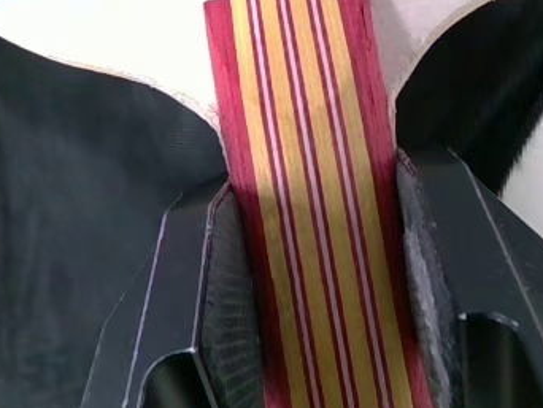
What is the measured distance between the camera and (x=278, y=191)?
90mm

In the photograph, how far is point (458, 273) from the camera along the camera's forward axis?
0.066m

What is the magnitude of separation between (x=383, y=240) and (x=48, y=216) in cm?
8.1

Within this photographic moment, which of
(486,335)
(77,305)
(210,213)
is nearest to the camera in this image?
(486,335)

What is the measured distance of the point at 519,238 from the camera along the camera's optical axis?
70 mm

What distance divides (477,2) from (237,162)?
0.046 meters

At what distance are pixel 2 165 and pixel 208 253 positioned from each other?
8.8 centimetres

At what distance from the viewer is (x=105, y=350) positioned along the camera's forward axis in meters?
0.067

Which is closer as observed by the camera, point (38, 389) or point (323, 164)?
point (323, 164)

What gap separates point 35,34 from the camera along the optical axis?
0.103 meters

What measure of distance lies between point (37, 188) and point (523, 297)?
10.9cm

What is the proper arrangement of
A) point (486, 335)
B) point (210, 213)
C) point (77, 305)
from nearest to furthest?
point (486, 335), point (210, 213), point (77, 305)

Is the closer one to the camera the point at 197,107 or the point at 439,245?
the point at 439,245

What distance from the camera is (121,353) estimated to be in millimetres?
66

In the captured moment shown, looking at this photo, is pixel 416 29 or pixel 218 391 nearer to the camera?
pixel 218 391

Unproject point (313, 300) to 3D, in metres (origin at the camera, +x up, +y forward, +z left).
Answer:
(-0.013, 0.089, -0.006)

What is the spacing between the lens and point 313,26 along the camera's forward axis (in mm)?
92

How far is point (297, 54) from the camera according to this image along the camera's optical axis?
0.301 feet

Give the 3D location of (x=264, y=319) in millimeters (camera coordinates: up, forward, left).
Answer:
(-16, 91, 1)

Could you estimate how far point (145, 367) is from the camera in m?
0.063

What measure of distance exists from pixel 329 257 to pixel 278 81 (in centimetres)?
2.7

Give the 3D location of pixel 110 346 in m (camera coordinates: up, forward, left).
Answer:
(-0.015, 0.067, 0.017)
